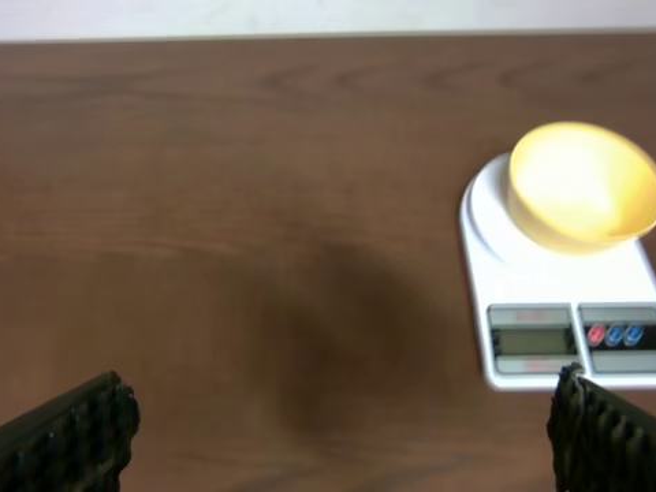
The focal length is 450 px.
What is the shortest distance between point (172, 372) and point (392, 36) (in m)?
0.500

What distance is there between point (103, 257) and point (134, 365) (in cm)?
11.5

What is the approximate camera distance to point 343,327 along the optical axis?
37.0 cm

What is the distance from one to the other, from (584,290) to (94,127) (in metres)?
0.531

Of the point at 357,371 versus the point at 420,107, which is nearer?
the point at 357,371

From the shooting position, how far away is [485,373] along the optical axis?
0.332 metres

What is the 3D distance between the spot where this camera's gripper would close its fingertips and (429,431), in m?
0.260

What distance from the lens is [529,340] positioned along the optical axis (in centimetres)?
33.8

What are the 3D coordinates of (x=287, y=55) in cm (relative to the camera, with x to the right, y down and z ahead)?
(-5.2, -24.9, 58.0)

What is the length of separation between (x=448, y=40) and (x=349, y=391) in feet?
1.582

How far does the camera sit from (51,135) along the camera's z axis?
510mm

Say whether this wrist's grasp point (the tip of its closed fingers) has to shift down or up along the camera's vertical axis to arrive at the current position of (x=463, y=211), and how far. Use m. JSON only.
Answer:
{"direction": "up", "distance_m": 0.066}

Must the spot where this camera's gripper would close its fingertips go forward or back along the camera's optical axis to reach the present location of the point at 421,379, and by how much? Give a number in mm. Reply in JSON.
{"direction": "forward", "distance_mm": 249}

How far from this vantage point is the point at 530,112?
0.505 metres

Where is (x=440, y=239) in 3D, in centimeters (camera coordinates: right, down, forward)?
(10.6, -0.6, 41.4)

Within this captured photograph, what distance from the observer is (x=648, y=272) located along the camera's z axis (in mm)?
360

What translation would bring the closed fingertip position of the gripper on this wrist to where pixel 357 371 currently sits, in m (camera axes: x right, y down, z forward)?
(0.020, 0.065, 0.254)

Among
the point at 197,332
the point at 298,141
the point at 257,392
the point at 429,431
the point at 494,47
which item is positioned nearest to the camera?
the point at 429,431

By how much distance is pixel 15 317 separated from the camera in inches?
15.22

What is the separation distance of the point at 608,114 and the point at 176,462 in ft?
1.849

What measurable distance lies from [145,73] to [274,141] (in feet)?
0.703

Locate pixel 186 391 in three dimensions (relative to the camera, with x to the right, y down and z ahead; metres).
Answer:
(-0.109, 0.113, 0.347)

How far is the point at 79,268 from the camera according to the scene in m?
0.412

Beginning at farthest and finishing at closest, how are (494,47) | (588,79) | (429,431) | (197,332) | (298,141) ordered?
1. (494,47)
2. (588,79)
3. (298,141)
4. (197,332)
5. (429,431)

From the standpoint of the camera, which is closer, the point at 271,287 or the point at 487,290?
the point at 487,290

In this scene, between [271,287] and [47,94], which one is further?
[47,94]

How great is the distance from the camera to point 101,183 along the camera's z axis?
46.7 centimetres
